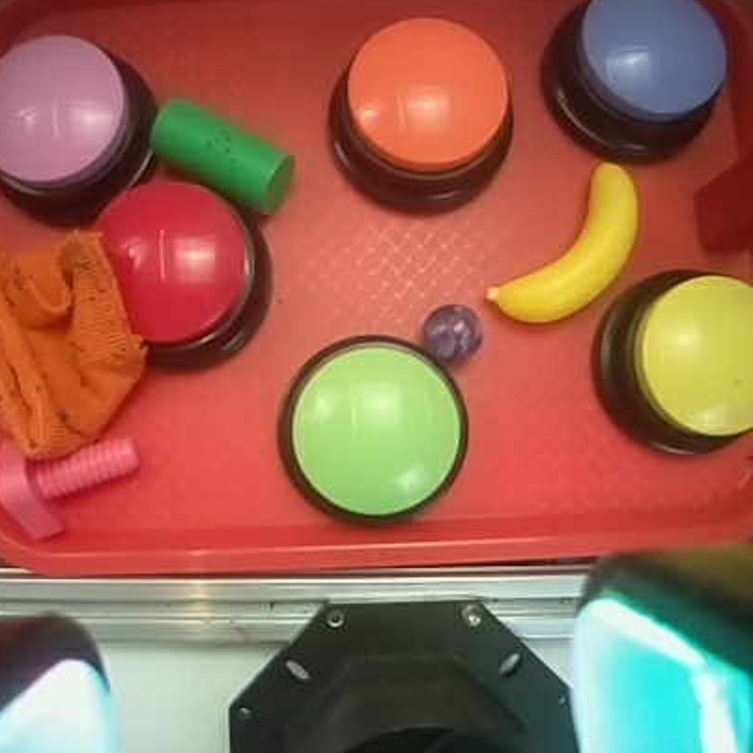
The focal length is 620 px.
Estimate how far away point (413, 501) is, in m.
0.266
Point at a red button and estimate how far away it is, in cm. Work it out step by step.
Location: (178, 260)
Opposite edges: (153, 181), (209, 333)
Size in pixels = √((209 - 153)² + (333 - 181)²) = 162 px
Real size ≈ 7.1 cm
Distance from the camera = focal length × real size / size in pixels = 620 × 7.1 / 162 = 27.2 cm
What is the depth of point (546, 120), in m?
0.302
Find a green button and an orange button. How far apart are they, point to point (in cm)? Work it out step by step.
Green button: at (374, 430), depth ≈ 26.2 cm
Orange button: at (426, 101), depth ≈ 26.4 cm
Gap in the image plane ≈ 14.5 cm
Depth gap = 26.4 - 26.2 = 0.2 cm
Straight-line distance = √(gap in the image plane² + depth gap²) = √(14.5² + 0.2²) = 14.5 cm
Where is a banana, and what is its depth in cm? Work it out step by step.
Location: (576, 255)
Opposite edges: (519, 320), (635, 191)
Size in pixels = √((635 - 519)² + (320 - 191)²) = 173 px
Real size ≈ 8.1 cm
Distance from the camera = focal length × real size / size in pixels = 620 × 8.1 / 173 = 29.0 cm
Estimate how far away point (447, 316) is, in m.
0.273
